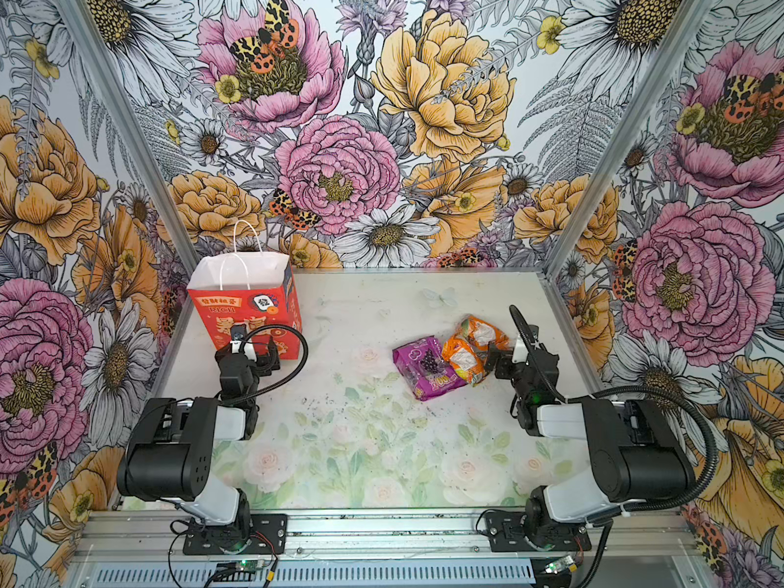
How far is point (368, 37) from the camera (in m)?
0.79
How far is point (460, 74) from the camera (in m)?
0.84
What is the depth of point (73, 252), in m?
0.74
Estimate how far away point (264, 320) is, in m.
0.89
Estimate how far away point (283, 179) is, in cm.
102.3
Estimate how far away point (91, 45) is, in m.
0.76
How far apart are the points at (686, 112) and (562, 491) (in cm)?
79.5
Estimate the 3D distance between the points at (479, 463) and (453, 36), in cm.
93.6
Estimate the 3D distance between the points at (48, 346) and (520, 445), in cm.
99.9
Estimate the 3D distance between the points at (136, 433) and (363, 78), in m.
0.82
